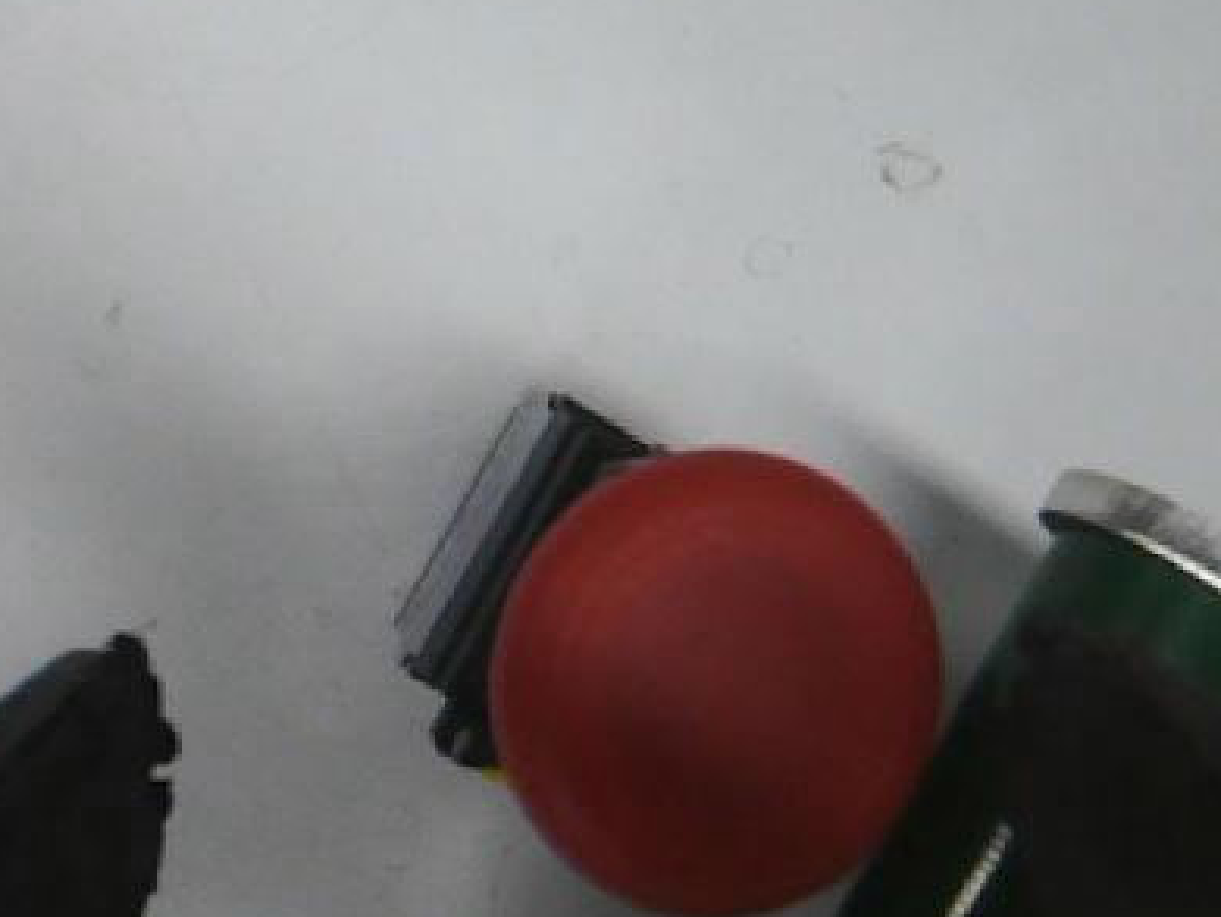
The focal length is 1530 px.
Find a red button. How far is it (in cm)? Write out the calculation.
Location: (718, 683)
Opposite edges: (716, 452), (716, 915)
Size in pixels = 915 − 452 = 463 px
Actual size ≈ 3.8 cm
Depth = focal length × actual size / size in pixels = 1530 × 3.8 / 463 = 12.6 cm
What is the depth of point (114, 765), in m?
0.112
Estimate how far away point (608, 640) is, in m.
0.124
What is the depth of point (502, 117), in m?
0.198
